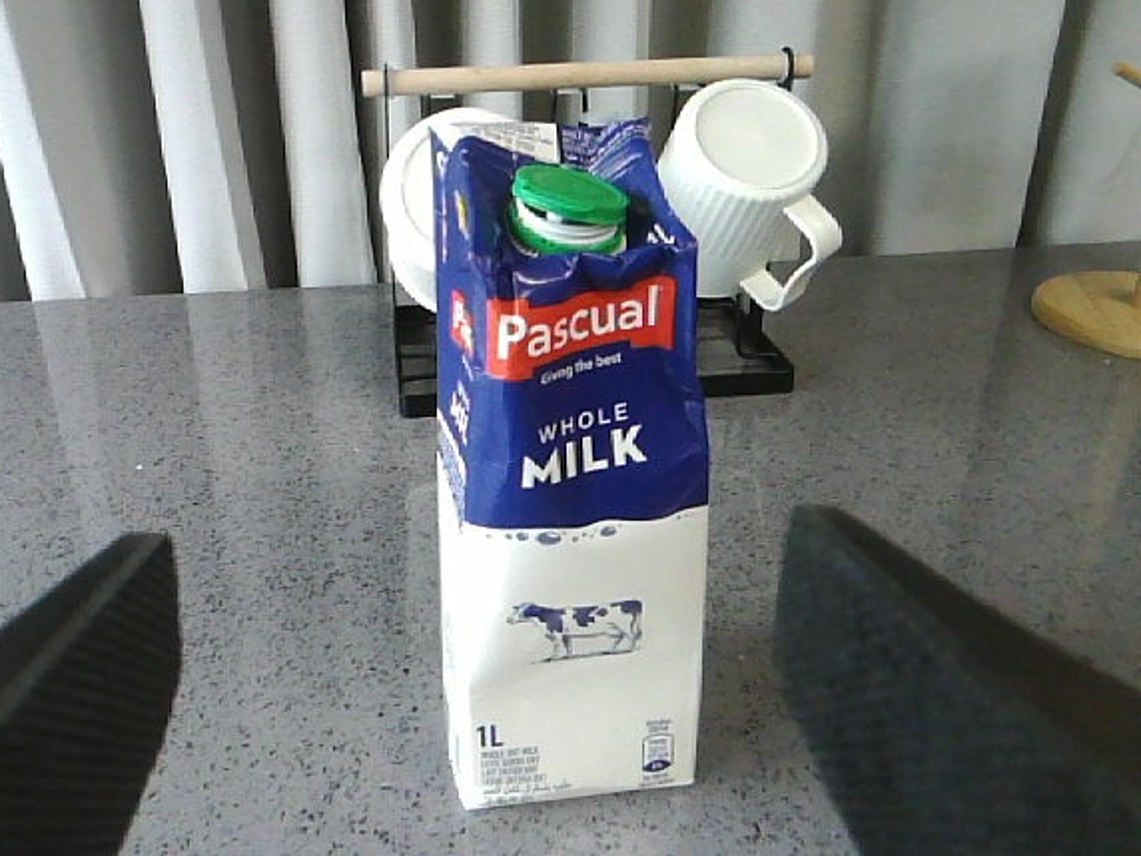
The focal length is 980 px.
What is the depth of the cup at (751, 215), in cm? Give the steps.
True size ≈ 12.5 cm
Edges: (730, 80), (767, 310)
Size in the image = sqrt((767 - 730)^2 + (310 - 80)^2) = 233 px
Depth = focal length * true size / size in the image = 980 * 12.5 / 233 = 52.6 cm
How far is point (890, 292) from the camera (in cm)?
68.7
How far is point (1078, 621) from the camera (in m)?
0.383
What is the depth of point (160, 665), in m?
0.107
